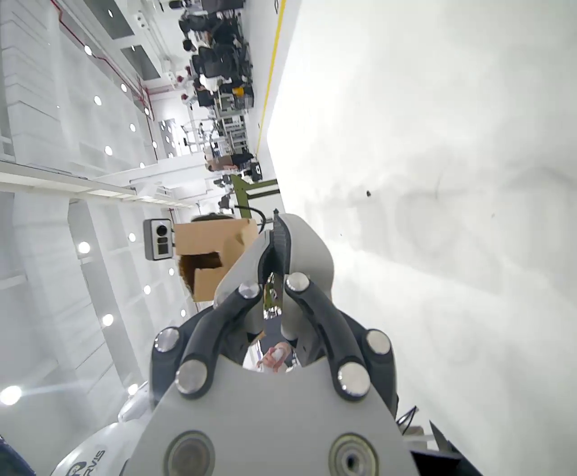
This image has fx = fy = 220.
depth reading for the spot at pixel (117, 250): 4.44 m.
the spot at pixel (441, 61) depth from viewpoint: 0.13 m.
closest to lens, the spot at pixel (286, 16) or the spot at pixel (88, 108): The spot at pixel (286, 16).
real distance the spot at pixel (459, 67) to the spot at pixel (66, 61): 6.66 m.
